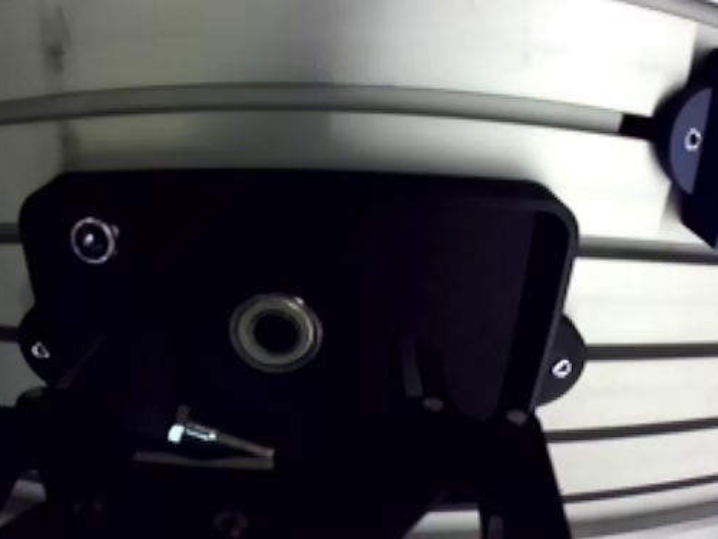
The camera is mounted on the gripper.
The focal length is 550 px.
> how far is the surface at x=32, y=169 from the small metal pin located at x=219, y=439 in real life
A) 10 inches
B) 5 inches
B) 5 inches
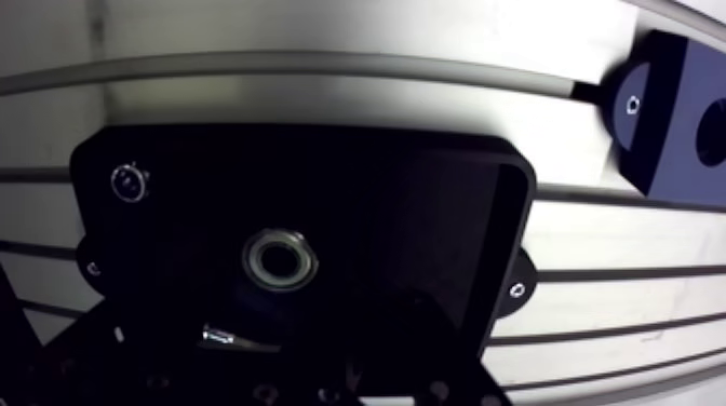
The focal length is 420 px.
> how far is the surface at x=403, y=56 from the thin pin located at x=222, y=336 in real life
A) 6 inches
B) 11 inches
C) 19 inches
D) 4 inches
A) 6 inches
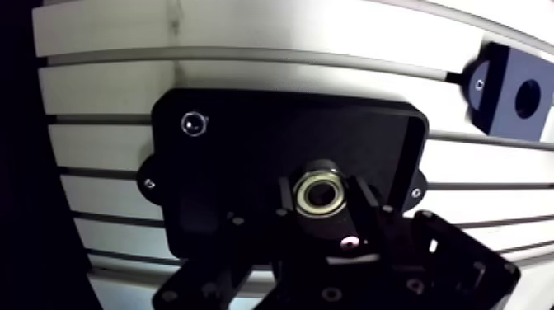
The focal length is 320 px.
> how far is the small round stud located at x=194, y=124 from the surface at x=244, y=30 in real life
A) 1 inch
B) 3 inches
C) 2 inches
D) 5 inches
B) 3 inches
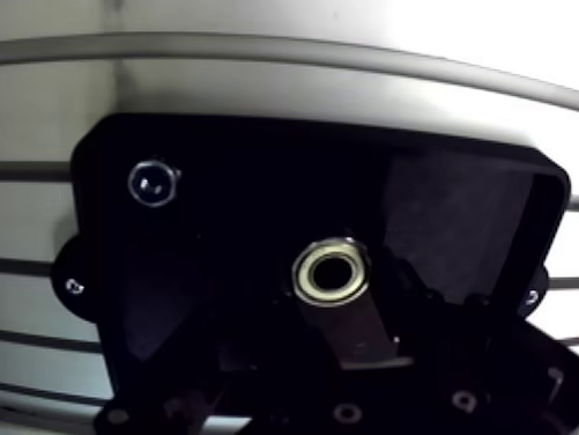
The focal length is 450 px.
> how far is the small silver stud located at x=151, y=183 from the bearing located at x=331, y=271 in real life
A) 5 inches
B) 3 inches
B) 3 inches
